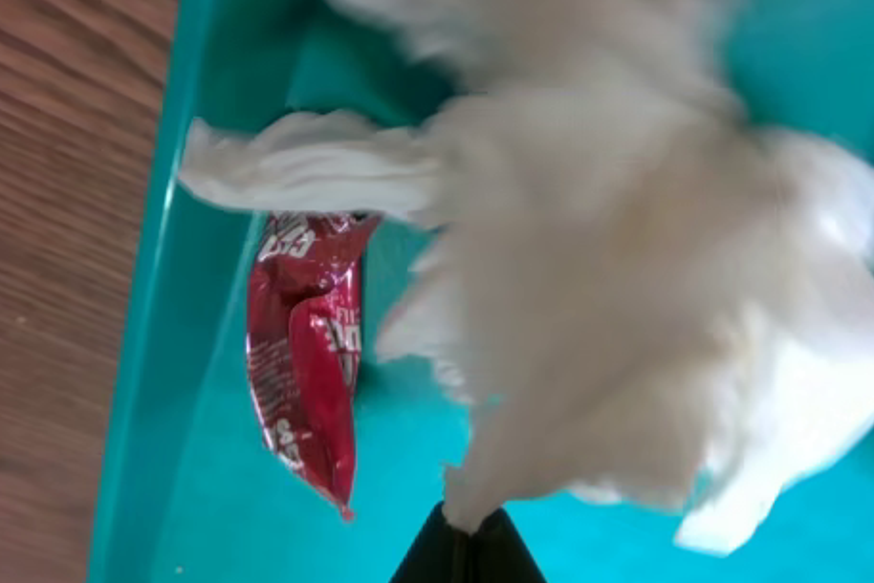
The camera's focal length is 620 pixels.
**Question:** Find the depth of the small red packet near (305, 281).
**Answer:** Somewhere near 5.0 in.

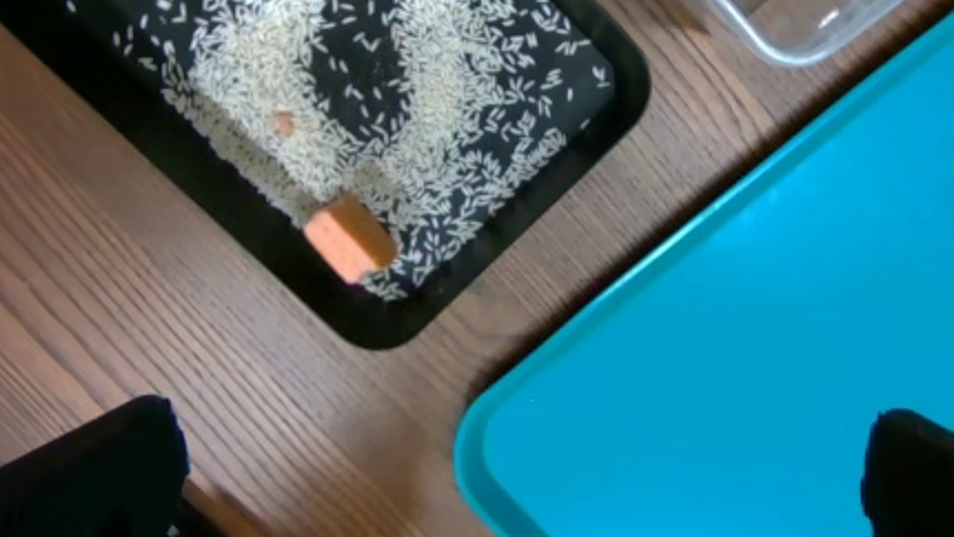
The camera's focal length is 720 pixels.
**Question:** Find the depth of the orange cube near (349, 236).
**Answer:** Somewhere near 12.7 in.

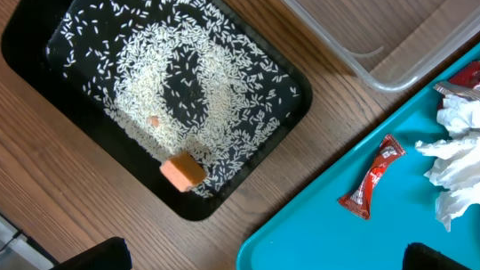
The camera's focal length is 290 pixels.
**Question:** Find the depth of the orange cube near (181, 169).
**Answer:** Somewhere near 11.4 in.

